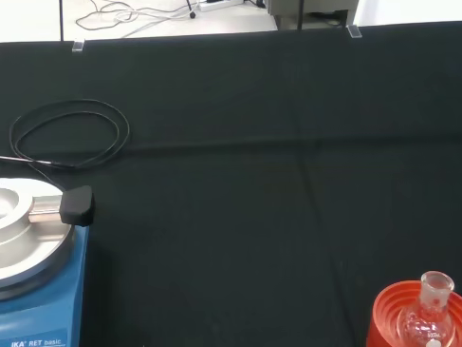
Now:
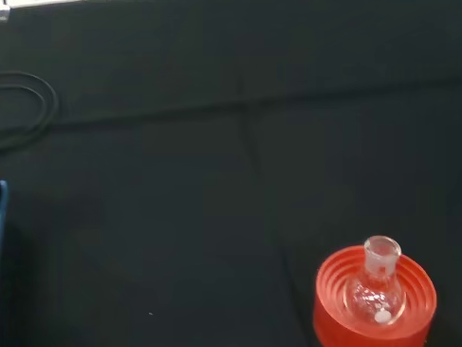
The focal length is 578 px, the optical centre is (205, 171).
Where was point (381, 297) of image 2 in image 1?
[433, 327]
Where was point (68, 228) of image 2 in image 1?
[141, 244]
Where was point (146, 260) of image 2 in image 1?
[211, 278]
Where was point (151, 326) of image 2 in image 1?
[216, 338]
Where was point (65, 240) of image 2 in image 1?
[138, 255]
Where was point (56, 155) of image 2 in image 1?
[129, 177]
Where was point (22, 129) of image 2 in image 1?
[98, 152]
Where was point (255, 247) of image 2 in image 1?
[312, 275]
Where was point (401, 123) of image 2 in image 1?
[450, 171]
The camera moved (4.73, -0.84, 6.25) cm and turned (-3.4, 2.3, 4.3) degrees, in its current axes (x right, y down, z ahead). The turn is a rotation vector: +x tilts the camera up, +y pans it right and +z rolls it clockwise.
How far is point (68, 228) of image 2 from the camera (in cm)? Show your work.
Same point in image 1: (141, 244)
Lens distortion: small
Without the rotation = (141, 244) rotated by (3.4, -2.3, -4.3) degrees = (122, 215)
Parallax in x = 122 - 68 = 54 px
Pixels from centre = 122 - 205 = -83 px
Depth = (focal length · move right - pixels from centre · move ahead) / parallax = (578 · 4.73 - (-83) · 6.25) / 54 = (2733.94 - (-518.75)) / 54 = 3252.69 / 54 = 60.2 cm
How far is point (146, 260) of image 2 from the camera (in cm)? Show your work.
Same point in image 1: (211, 278)
Lens distortion: small
Without the rotation = (211, 278) rotated by (3.4, -2.3, -4.3) degrees = (195, 243)
Parallax in x = 195 - 146 = 49 px
Pixels from centre = 195 - 205 = -10 px
Depth = (focal length · move right - pixels from centre · move ahead) / parallax = (578 · 4.73 - (-10) · 6.25) / 49 = (2733.94 - (-62.5)) / 49 = 2796.44 / 49 = 57.1 cm
